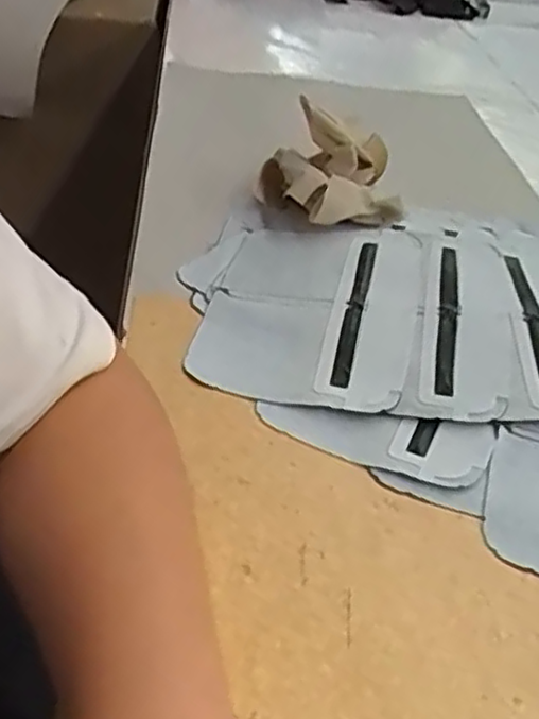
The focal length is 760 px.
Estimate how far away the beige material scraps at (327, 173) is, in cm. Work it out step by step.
Edge pixels: (275, 150), (402, 217)
True size ≈ 11.7 cm
Size in the image = √((402 - 275)² + (217 - 150)²) = 144 px
Depth = focal length · true size / size in the image = 760 · 11.7 / 144 = 61.8 cm
